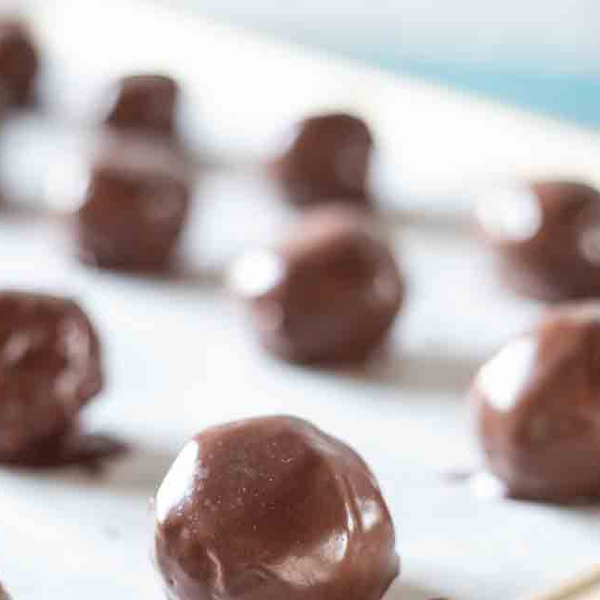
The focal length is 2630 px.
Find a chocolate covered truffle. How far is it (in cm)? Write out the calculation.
Location: (273, 531)
Opposite edges: (155, 499), (397, 565)
Size in pixels = √((397 − 155)² + (565 − 499)²) = 251 px
Real size ≈ 3.5 cm
Distance from the camera = focal length × real size ÷ size in pixels = 2630 × 3.5 ÷ 251 = 36.7 cm
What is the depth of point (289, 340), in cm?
48.2
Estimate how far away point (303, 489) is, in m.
0.367
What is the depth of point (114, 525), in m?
0.413
